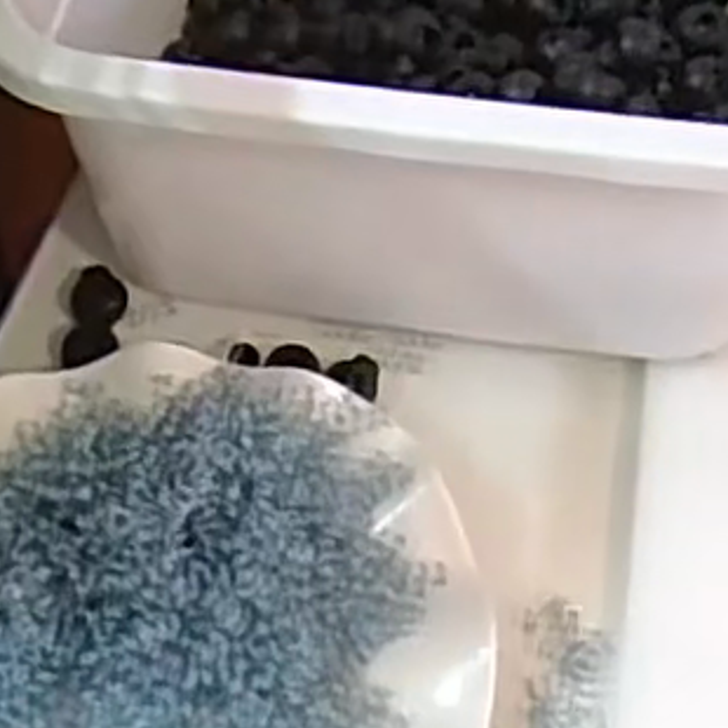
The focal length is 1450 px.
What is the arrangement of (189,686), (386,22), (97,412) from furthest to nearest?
(386,22) > (97,412) > (189,686)

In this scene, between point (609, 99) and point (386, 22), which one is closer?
point (609, 99)

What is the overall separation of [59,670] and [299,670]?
0.06m

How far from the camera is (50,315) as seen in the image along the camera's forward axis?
48.0cm

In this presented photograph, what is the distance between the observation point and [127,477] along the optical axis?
1.317 ft

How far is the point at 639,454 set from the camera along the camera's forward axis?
44.4 centimetres

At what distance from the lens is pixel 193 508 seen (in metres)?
0.40

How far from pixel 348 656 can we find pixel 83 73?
16.7 cm

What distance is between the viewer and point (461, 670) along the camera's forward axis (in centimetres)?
38.7

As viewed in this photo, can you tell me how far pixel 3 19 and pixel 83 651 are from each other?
0.17 m

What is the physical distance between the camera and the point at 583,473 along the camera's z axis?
44.6cm

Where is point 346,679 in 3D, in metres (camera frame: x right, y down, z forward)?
(-0.005, 0.085, 0.391)

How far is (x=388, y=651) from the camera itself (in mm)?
394

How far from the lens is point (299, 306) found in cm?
47.4

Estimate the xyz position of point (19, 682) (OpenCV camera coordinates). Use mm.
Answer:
(-89, 83, 383)

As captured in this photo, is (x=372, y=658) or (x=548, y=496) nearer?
(x=372, y=658)

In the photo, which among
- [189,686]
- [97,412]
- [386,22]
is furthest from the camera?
[386,22]

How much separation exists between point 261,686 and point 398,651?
3.8cm

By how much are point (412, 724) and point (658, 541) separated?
96mm

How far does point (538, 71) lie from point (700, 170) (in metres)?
0.11

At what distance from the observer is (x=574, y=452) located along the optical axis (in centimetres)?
45.0

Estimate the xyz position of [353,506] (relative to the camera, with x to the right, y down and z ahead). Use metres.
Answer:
(-0.003, 0.040, 0.412)

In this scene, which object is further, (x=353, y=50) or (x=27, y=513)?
(x=353, y=50)
